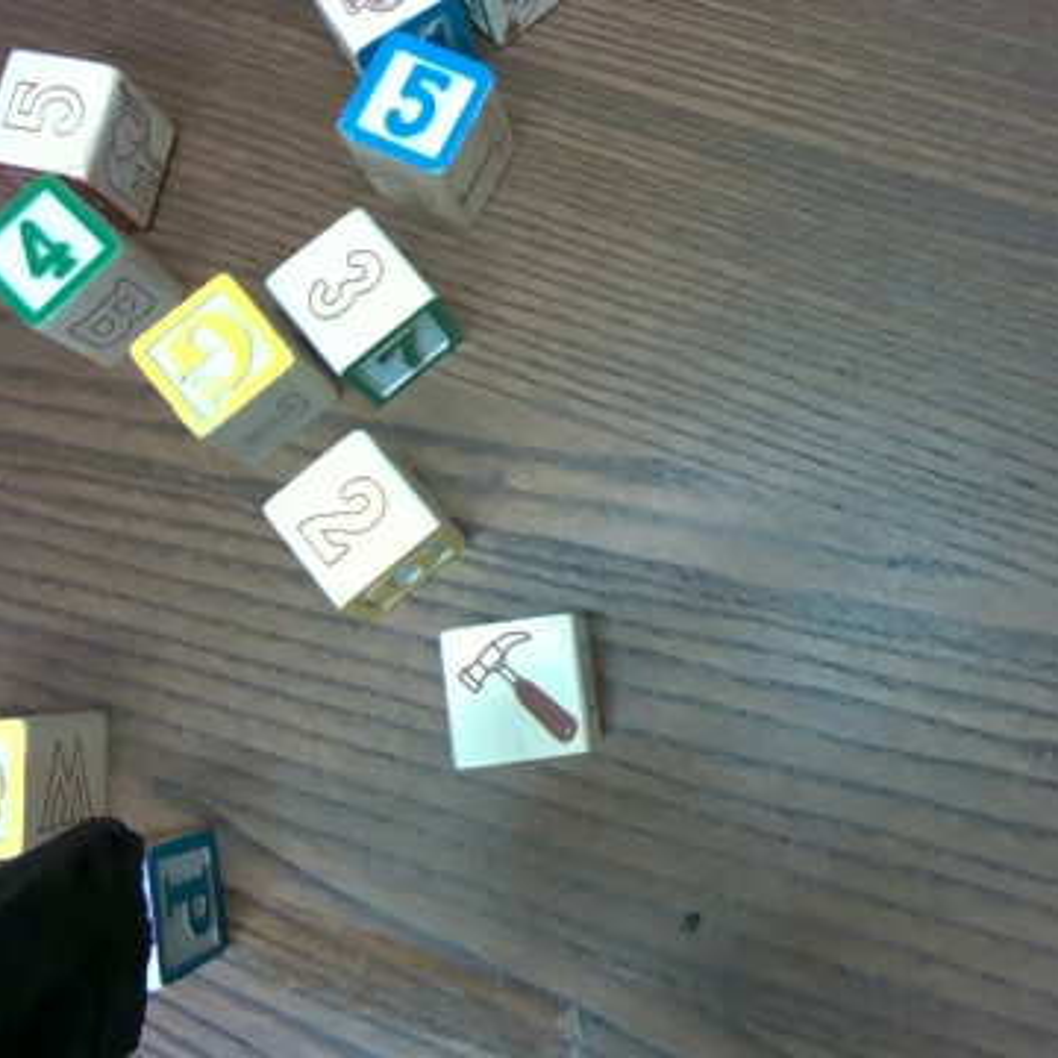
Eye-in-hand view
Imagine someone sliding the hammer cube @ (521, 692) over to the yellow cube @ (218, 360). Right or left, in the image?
left
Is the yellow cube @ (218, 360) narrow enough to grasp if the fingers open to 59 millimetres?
yes
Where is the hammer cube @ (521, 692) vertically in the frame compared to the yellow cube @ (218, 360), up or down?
down
